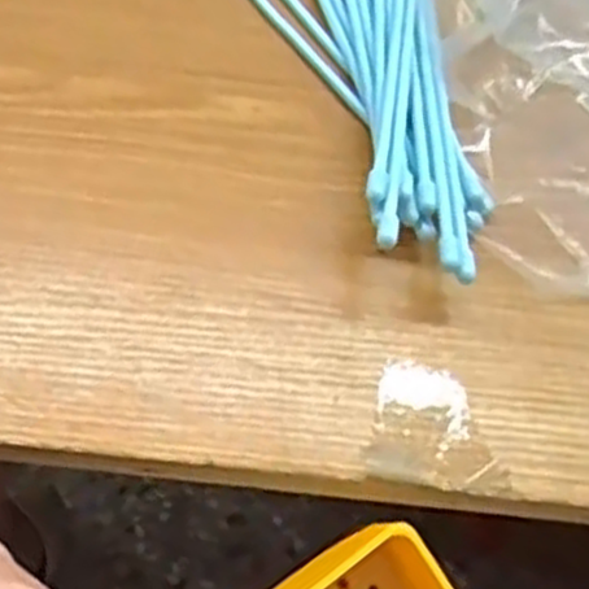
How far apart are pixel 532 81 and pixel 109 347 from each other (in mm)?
198

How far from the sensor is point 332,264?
339 millimetres

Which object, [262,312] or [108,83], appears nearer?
[262,312]

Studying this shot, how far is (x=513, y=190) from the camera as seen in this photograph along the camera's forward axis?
0.36 m

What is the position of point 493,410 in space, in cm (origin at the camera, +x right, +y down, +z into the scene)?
(6.2, 3.6, 31.8)

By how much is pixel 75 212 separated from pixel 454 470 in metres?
0.15

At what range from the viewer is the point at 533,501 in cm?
30.5

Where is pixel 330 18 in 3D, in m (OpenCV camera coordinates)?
(0.014, -0.111, 0.392)

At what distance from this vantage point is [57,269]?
12.55 inches

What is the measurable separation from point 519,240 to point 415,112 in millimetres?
59

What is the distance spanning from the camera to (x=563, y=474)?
31.1 cm

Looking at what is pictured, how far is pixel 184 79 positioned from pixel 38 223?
8.6 centimetres

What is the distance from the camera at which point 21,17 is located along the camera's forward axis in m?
0.37

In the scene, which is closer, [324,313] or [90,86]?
[324,313]

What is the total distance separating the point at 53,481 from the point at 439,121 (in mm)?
754

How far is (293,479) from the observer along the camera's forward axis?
29.9 cm

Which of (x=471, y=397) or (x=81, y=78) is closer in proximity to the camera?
(x=471, y=397)

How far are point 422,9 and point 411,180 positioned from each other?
95 mm

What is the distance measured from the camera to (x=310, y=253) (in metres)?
0.34

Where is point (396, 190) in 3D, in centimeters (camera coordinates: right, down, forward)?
(3.4, -3.5, 32.7)

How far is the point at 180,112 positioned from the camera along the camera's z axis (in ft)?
1.19
